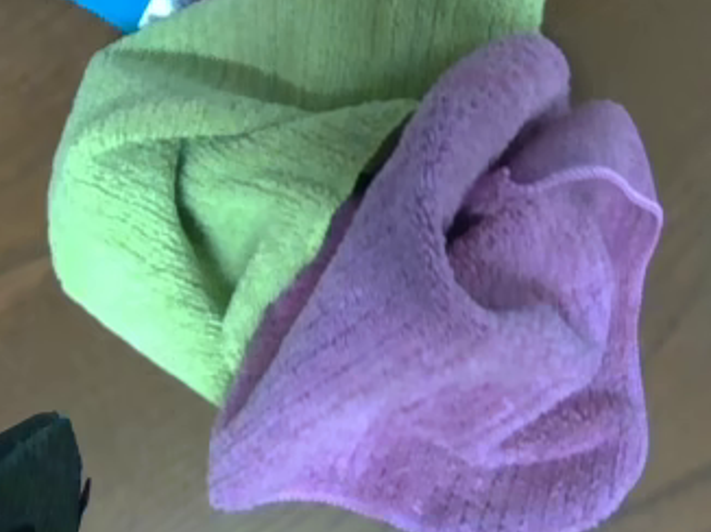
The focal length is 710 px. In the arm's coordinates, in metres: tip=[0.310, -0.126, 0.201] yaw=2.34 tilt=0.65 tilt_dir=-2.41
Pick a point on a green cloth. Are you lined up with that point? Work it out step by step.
Green cloth: pixel (247, 103)
Going straight down, the gripper lands at: (400, 413)
Offset right in the picture ≈ -0.055 m
Offset up in the picture ≈ 0.103 m
Picture right, in the arm's axes = (cos(yaw), sin(yaw)) = (cos(2.34), sin(2.34)) = (-0.696, 0.718)
Picture up, in the arm's axes = (-sin(yaw), cos(yaw)) = (-0.718, -0.696)
Move = offset right × picture right + offset up × picture up = -0.055 × (-0.696, 0.718) + 0.103 × (-0.718, -0.696) = (-0.036, -0.111) m
Goal = tip + move = (0.310, -0.126) + (-0.036, -0.111) = (0.274, -0.237) m
Length of the move = √((-0.036)² + (-0.111)²) = 0.117 m
Lined up (within 0.02 m)? 0.117 ≥ 0.02, so no
